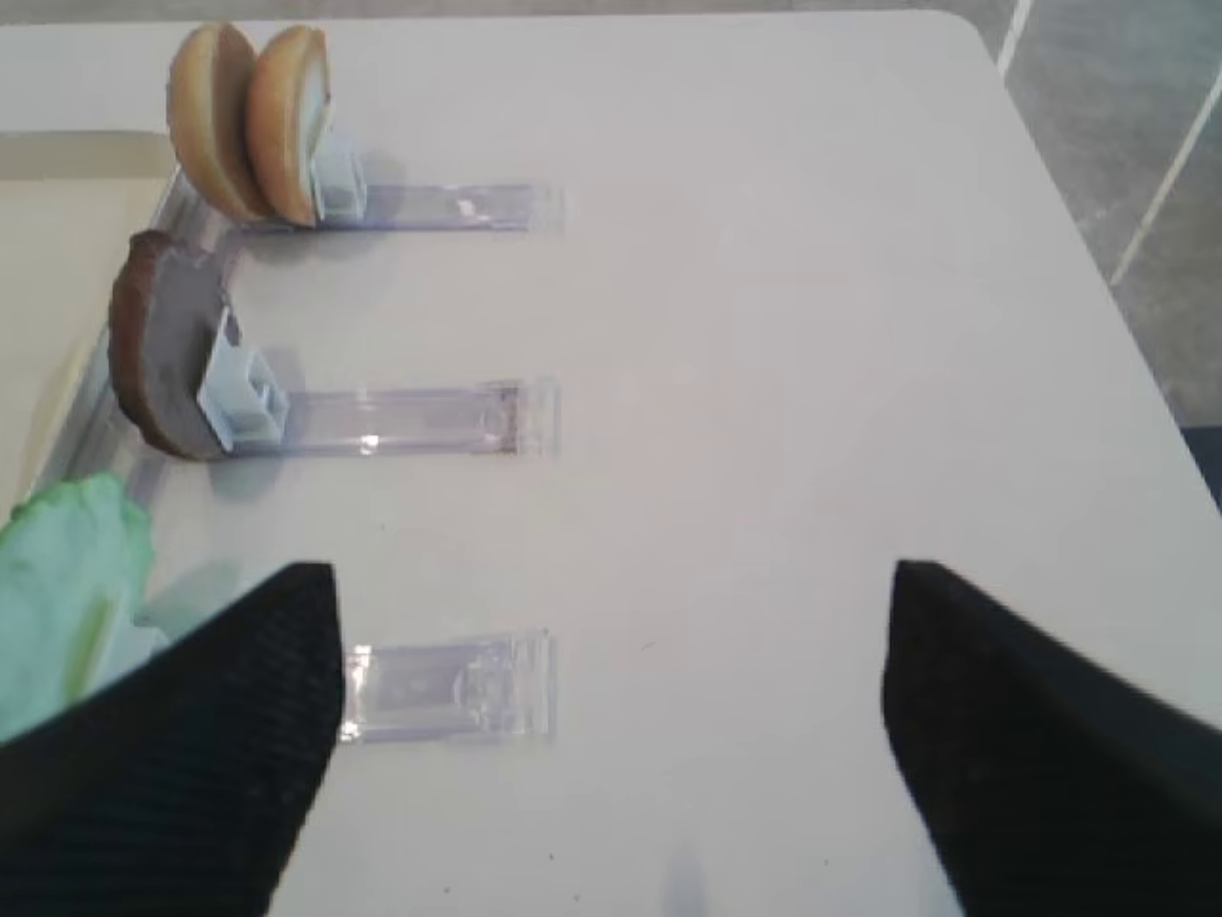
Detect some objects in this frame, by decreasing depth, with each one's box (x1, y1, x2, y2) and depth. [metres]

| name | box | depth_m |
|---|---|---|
| beige tray | [0, 132, 174, 502] | 0.506 |
| clear plastic rail | [242, 183, 563, 235] | 0.505 |
| toy burger bun | [246, 25, 330, 225] | 0.420 |
| toy burger bun | [166, 23, 273, 222] | 0.416 |
| clear plastic rail | [231, 380, 558, 458] | 0.413 |
| toy burger bun | [109, 231, 225, 460] | 0.343 |
| clear plastic rail | [340, 630, 556, 743] | 0.335 |
| green toy lettuce | [0, 474, 155, 741] | 0.284 |

